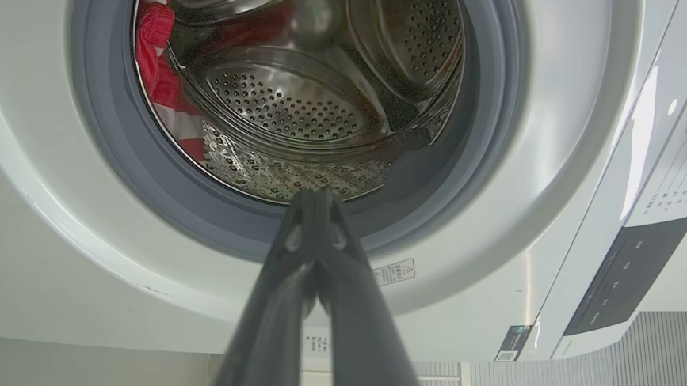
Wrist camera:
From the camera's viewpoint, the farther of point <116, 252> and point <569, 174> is point <116, 252>.
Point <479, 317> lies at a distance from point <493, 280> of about 56 mm.
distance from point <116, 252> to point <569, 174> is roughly 426 mm
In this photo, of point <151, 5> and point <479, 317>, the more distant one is point <479, 317>.
